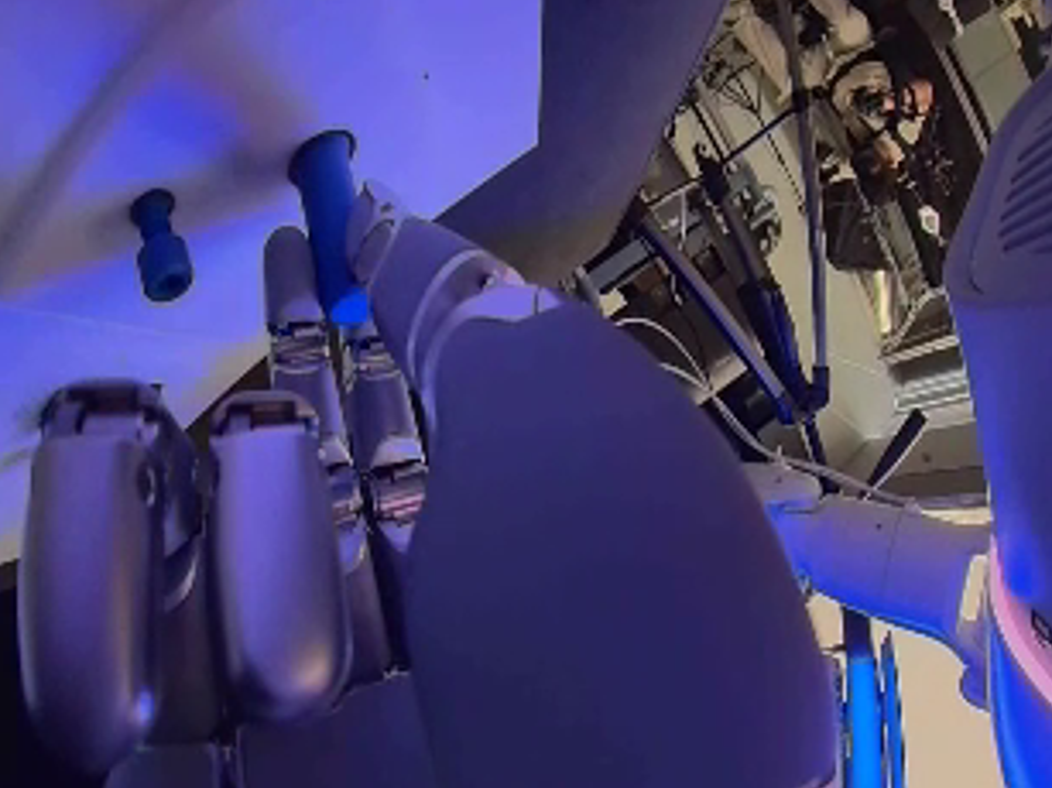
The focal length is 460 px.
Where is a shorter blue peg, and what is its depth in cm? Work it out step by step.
Location: (162, 238)
Opposite edges: (155, 189), (170, 304)
Apparent size = √((170 − 155)² + (304 − 189)²) = 116 px
Physical size ≈ 2.4 cm
Depth = focal length × physical size ÷ apparent size = 460 × 2.4 ÷ 116 = 9.5 cm
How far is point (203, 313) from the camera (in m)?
0.161
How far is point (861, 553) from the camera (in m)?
0.342
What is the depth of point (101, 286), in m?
0.108
